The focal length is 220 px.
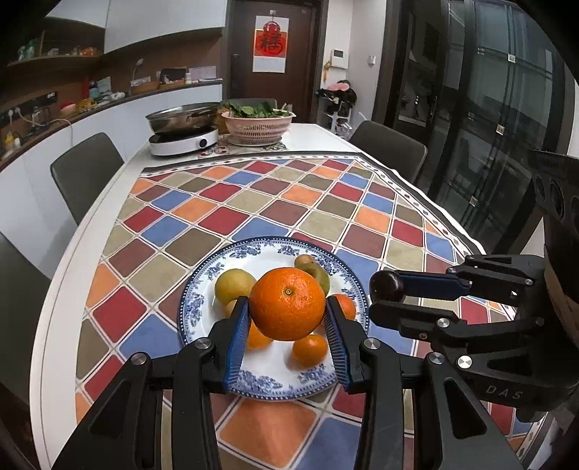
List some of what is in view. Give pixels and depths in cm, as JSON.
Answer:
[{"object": "blue-and-white plate", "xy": [268, 383], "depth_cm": 17.6}, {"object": "plum", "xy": [386, 286], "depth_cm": 12.5}, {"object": "chequered tablecloth", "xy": [290, 203], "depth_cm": 42.2}, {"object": "steel pan", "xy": [181, 127], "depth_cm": 55.3}]

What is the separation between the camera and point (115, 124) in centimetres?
111.0

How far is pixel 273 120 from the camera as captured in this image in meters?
0.594

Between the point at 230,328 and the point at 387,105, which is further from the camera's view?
the point at 387,105

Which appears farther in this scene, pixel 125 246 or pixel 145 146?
pixel 145 146

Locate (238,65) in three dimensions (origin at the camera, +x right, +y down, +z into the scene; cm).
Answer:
(-47.2, -173.7, 158.9)

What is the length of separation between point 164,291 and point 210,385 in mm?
232

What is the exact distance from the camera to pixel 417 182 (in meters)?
1.457

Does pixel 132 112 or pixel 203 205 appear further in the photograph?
pixel 132 112

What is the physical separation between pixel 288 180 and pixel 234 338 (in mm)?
457

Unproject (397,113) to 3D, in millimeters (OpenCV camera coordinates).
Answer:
(965, -1162, 1528)

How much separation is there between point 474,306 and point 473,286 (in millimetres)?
251

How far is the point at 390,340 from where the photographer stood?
0.733ft

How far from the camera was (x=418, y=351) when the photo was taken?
0.209 metres

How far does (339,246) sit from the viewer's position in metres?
0.339

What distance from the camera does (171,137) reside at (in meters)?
0.577

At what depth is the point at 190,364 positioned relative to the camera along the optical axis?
0.064m

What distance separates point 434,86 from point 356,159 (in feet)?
4.056
